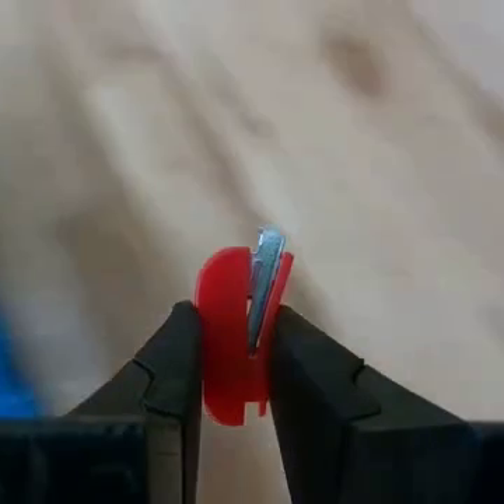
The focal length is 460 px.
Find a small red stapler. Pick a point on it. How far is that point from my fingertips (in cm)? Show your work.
Where the fingertips would meet: at (235, 335), depth ≈ 11.0 cm
Small red stapler: at (235, 336), depth ≈ 9.5 cm
Ahead = object depth - fingertip depth = 9.5 - 11.0 = -1.5 cm
Right of the fingertips ≈ -0.1 cm
Down from the fingertips ≈ -0.2 cm
Straight-line distance = √(ahead² + right² + down²) = √((-1.5)² + (-0.1)² + (-0.2)²) = 1.5 cm
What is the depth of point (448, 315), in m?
0.17
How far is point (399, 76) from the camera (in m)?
0.19
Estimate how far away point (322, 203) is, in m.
0.19
